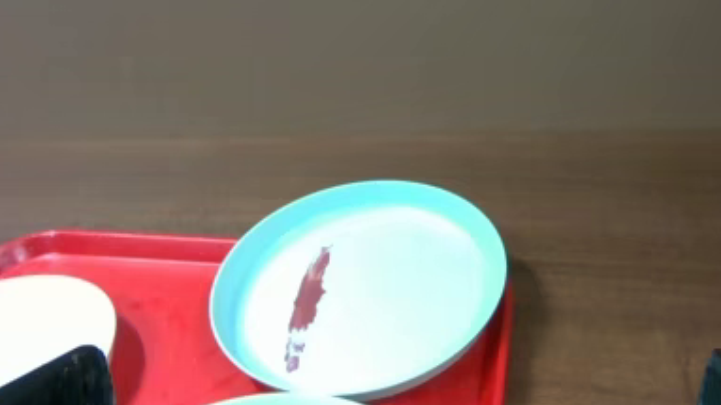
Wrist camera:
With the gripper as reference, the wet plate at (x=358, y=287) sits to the left.
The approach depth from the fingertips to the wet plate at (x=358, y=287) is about 0.254 m.
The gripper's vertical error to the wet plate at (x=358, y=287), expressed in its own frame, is 0.174 m down.
